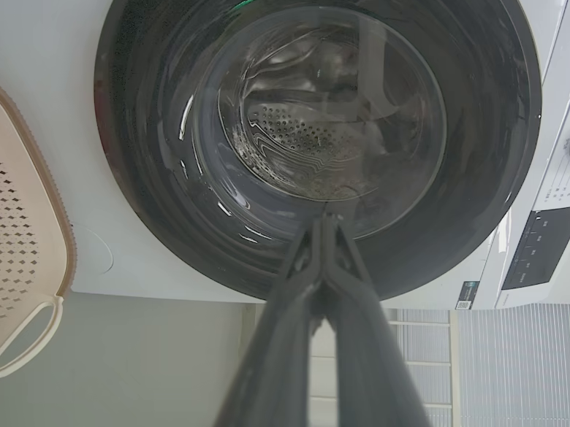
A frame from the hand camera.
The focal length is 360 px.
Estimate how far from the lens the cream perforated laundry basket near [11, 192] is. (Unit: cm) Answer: 48.5 centimetres.
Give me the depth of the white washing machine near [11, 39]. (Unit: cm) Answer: 43.0 centimetres.
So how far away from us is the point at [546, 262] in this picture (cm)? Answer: 51.9 centimetres.
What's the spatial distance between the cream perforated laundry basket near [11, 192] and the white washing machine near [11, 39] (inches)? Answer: 7.3 inches.
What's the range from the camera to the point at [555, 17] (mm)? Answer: 326 millimetres.
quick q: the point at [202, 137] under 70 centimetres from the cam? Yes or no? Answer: Yes.
